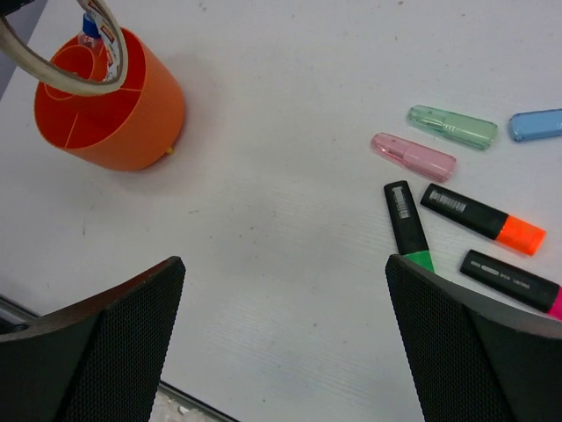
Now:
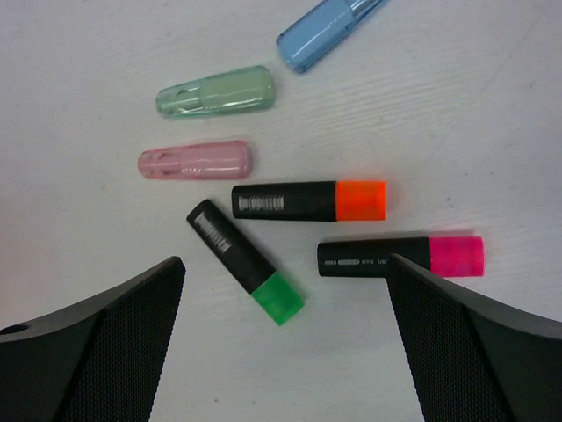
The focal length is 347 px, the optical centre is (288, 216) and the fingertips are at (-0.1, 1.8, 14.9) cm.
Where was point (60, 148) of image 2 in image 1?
[321, 104]
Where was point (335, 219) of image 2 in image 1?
[494, 238]
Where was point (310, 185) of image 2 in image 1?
[489, 207]
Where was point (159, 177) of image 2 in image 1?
[381, 152]
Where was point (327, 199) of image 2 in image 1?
[498, 222]
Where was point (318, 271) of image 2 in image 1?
[460, 267]
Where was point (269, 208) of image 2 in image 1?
[451, 207]
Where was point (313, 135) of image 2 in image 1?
[504, 181]
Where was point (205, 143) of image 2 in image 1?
[429, 148]
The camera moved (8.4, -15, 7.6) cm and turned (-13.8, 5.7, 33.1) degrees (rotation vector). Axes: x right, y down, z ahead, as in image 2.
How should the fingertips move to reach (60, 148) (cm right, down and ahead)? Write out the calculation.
In image 1: (321, 104)
Lens distortion: small
Without the rotation = (321, 104) rotated by (13.8, -5.7, -33.1) degrees = (190, 16)
Parallax in y = 16 - 148 = -132 px
Pixels from centre = 16 - 216 = -200 px
Depth = (focal length * move down - pixels from centre * move ahead) / parallax = (347 * (-15) - (-200) * 7.6) / (-132) = (-5205 - (-1520)) / (-132) = -3685 / (-132) = 27.9 cm
Right of the camera ≈ -18.6 cm
Down from the camera ≈ -5.6 cm
From the fingertips = (right, down, depth) - fingertips = (-18.6, -5.6, 27.9) - (-0.1, 1.8, 14.9) = (-18.5, -7.4, 13.0) cm
Is that point where the fingertips would close? no
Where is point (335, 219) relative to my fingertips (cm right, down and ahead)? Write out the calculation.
In image 1: (494, 238)
Lens distortion: small
Without the rotation = (494, 238) rotated by (13.8, -5.7, -33.1) degrees = (416, 52)
Parallax in y = 52 - 219 = -167 px
Pixels from centre = 52 - 216 = -164 px
Depth = (focal length * move down - pixels from centre * move ahead) / parallax = (347 * (-15) - (-164) * 7.6) / (-167) = (-5205 - (-1246.4)) / (-167) = -3958.6 / (-167) = 23.7 cm
Right of the camera = (x - centre x) * depth / focal length = (335 - 288) * 23.7 / 347 = 3.2 cm
Down from the camera = (y - centre y) * depth / focal length = (219 - 216) * 23.7 / 347 = 0.2 cm
From the fingertips = (right, down, depth) - fingertips = (3.2, 0.2, 23.7) - (-0.1, 1.8, 14.9) = (3.3, -1.6, 8.8) cm
Is that point where the fingertips would close? no
